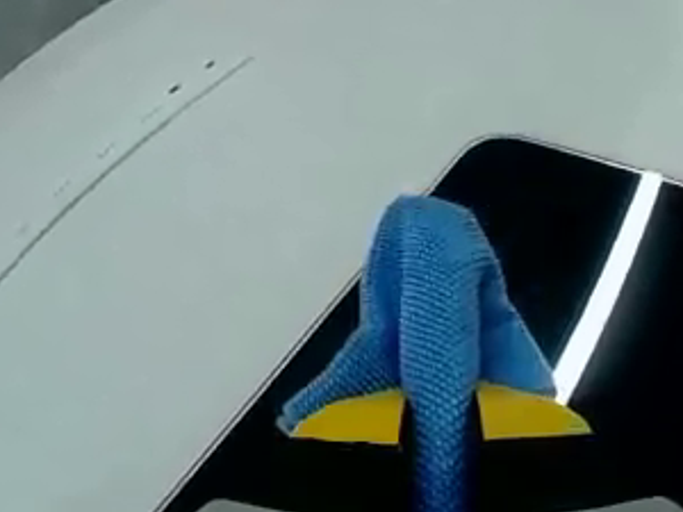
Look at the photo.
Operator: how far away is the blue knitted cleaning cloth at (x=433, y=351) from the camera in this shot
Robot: 11.1 centimeters.
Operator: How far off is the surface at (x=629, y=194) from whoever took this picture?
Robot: 15.6 centimeters.
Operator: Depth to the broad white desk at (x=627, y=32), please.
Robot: 23.1 centimeters.
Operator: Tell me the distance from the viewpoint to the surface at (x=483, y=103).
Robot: 22.3 centimeters.
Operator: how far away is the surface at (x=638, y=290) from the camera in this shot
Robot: 13.4 centimeters.
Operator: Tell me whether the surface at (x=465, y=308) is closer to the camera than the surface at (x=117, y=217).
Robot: Yes.
